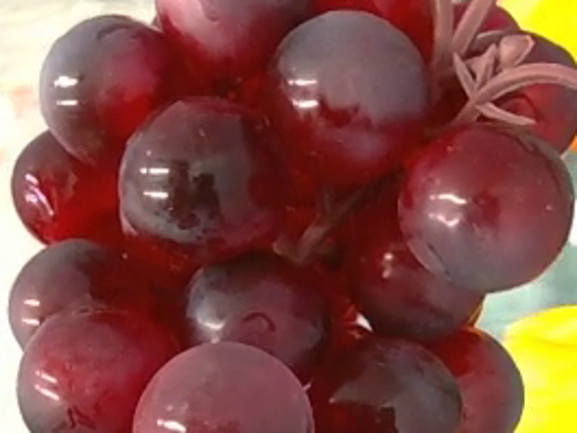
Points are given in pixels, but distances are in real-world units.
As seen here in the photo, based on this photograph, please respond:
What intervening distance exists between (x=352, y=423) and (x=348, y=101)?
4.1cm

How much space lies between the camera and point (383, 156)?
114mm

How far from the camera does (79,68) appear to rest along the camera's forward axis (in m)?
0.123

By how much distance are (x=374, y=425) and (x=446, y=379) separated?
1.4 cm

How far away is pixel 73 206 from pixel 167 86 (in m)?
0.023

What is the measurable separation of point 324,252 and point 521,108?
0.034 metres

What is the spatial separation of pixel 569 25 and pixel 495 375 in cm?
21.5

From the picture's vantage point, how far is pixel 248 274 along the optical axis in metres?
0.115

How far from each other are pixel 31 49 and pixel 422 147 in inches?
20.28

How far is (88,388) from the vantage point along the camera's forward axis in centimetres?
10.8

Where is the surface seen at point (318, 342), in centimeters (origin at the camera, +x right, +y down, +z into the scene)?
(0.4, 1.7, 11.5)

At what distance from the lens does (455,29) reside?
0.411ft

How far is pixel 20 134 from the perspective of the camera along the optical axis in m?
0.581

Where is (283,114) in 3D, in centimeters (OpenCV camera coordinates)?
(-0.1, -1.3, 11.4)

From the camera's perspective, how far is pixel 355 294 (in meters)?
0.122

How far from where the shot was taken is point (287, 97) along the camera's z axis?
113 millimetres

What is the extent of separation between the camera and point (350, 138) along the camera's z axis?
0.112m

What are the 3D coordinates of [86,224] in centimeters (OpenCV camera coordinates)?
(-3.1, 0.1, 13.1)
